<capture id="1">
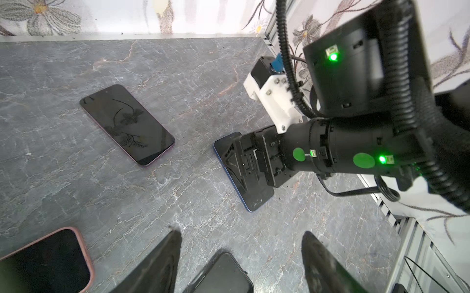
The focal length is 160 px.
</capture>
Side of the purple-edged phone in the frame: left.
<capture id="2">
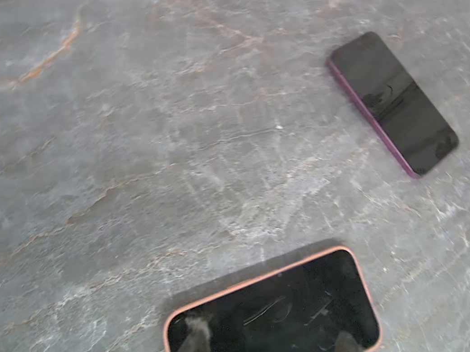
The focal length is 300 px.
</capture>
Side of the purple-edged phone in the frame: right.
